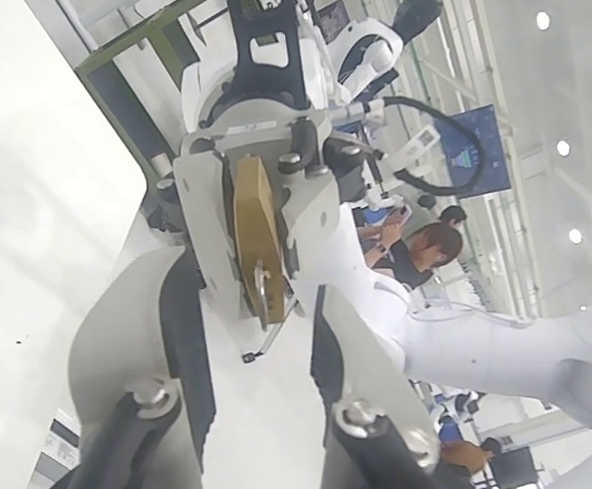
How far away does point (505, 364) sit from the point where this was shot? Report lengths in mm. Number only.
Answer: 511
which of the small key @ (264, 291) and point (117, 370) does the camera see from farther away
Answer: small key @ (264, 291)
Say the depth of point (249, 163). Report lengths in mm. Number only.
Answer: 155
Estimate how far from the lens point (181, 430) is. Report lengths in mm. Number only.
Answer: 86
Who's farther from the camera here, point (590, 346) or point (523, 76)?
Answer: point (523, 76)
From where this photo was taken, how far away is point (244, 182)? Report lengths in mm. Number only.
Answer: 147
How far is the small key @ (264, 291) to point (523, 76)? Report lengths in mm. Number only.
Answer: 5646
